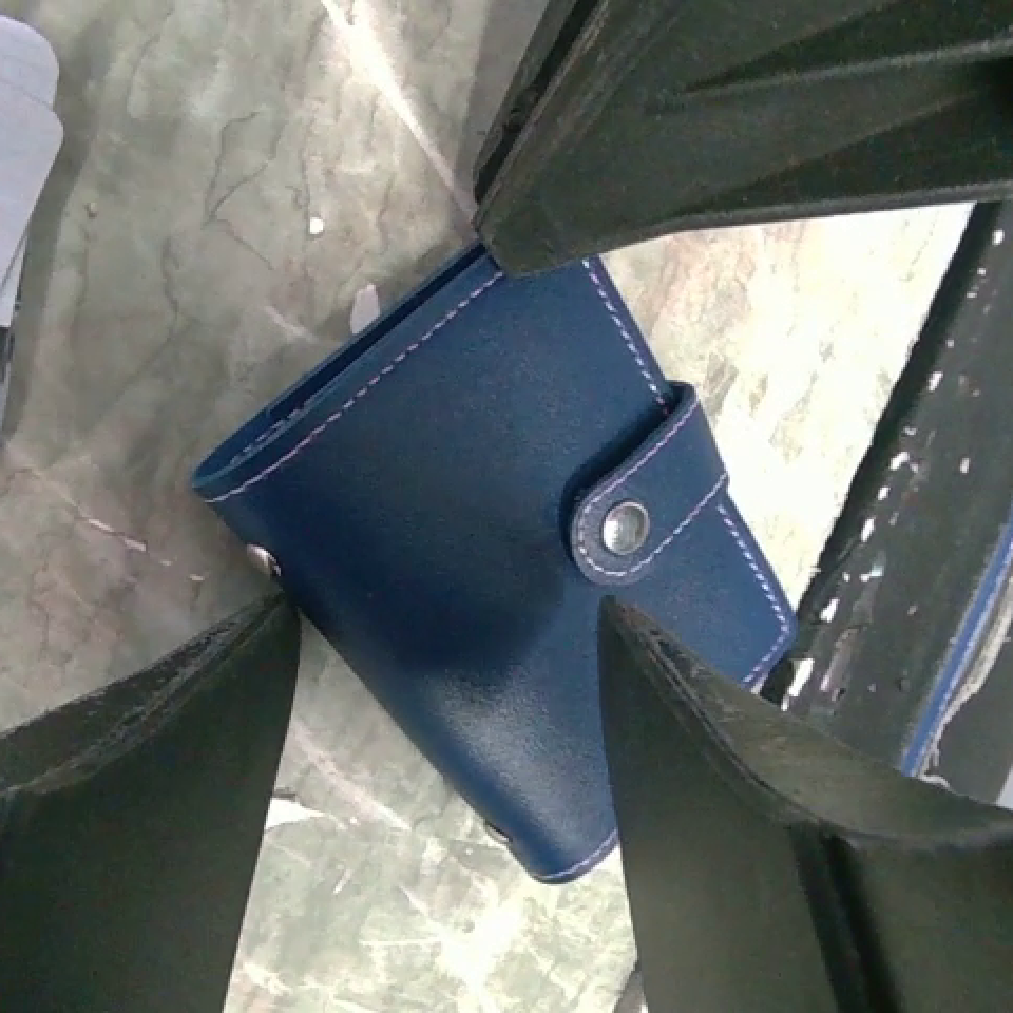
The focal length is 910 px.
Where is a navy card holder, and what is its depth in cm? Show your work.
Location: (475, 480)
Edges: (370, 688), (698, 402)
Size in pixels = √((698 - 370)² + (688 - 402)²) = 435 px
Physical size ≈ 7.7 cm
Depth = focal length · physical size / size in pixels = 910 · 7.7 / 435 = 16.1 cm
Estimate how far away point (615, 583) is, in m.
0.17
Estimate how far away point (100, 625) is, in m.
0.14
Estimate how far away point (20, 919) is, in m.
0.06
